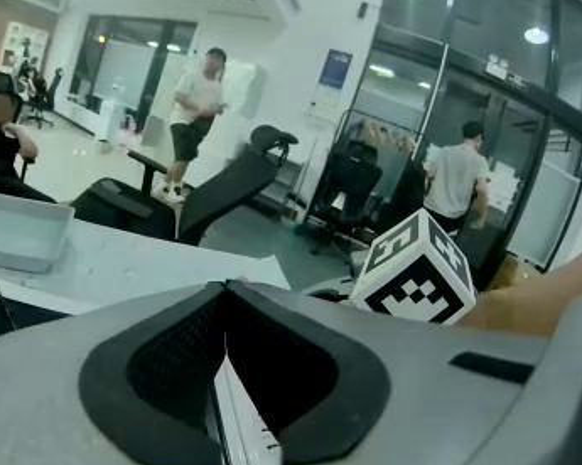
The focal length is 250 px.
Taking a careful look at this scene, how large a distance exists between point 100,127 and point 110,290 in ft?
14.425

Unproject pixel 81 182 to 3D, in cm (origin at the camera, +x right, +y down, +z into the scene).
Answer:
(-220.5, -41.7, 210.2)

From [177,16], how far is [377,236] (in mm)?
4317

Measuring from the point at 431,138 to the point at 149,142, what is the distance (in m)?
3.594

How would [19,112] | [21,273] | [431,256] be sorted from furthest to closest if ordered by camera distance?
[19,112] → [21,273] → [431,256]

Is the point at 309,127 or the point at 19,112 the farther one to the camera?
the point at 309,127

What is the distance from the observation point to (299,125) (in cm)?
292.0

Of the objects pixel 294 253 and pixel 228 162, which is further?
pixel 228 162

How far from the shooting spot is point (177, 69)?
2573mm

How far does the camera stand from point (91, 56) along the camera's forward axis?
3.188 metres

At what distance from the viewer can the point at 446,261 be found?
0.586 feet

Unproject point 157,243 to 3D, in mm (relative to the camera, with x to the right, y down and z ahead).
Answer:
(-261, 33, 473)

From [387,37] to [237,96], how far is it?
2049 mm

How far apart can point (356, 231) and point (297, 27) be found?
2632 millimetres

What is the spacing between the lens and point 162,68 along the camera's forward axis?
3.256 metres

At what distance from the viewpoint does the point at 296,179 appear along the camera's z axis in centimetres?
301.8

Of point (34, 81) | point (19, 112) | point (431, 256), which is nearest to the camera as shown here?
point (431, 256)

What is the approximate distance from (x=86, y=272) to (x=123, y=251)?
0.087m

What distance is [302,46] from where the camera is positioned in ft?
8.623

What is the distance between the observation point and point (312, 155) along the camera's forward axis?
2996 millimetres

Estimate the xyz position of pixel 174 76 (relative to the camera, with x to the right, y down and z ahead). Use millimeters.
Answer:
(-1437, -1980, 2605)

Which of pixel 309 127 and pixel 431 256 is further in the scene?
pixel 309 127

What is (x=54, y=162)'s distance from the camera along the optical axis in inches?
84.11
